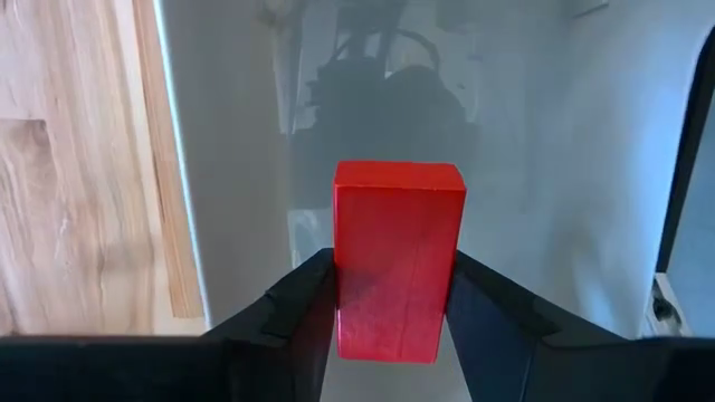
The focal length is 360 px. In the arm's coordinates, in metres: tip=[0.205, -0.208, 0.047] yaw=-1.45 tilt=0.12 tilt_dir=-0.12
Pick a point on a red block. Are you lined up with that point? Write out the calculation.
Red block: at (400, 251)
Where the gripper would land: (393, 267)
Gap right in the picture ≈ -0.001 m
Gap up in the picture ≈ 0.011 m
Picture right, in the arm's axes = (cos(yaw), sin(yaw)) = (cos(-1.45), sin(-1.45)) = (0.121, -0.993)
Picture up, in the arm's axes = (-sin(yaw), cos(yaw)) = (0.993, 0.121)
Move = gap right * picture right + gap up * picture up = -0.001 * (0.121, -0.993) + 0.011 * (0.993, 0.121) = (0.011, 0.002) m
Goal = tip + move = (0.205, -0.208) + (0.011, 0.002) = (0.216, -0.206) m
Distance to move = sqrt(0.011^2 + 0.002^2) = 0.011 m
Lined up (within 0.02 m)? 0.011 < 0.02, so yes
